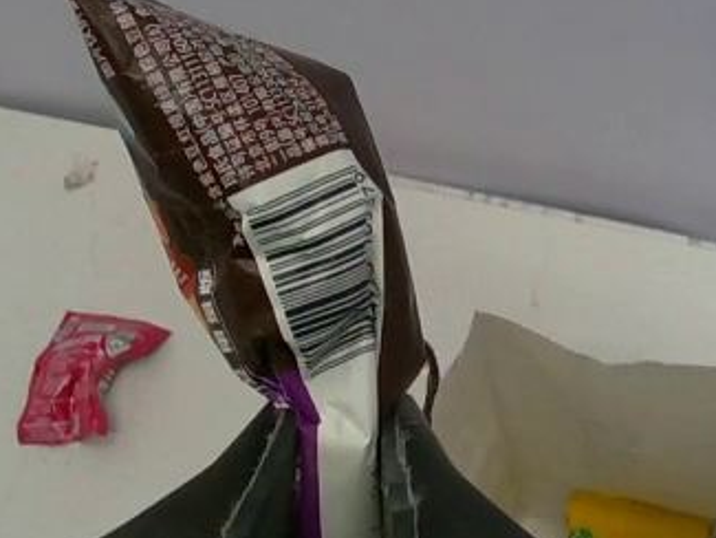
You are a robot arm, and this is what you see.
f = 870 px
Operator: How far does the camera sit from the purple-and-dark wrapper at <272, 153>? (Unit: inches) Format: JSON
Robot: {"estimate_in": 5}
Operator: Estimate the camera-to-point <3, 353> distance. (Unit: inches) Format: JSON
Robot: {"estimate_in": 24}
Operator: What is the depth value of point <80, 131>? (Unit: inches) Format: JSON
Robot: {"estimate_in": 29}
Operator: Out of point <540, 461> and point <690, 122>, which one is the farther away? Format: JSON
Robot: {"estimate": "point <690, 122>"}
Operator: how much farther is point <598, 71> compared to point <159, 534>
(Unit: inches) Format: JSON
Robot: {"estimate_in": 15}
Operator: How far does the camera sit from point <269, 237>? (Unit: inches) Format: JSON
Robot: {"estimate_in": 5}
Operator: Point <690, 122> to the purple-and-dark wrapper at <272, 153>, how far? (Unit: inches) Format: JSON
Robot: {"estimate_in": 15}
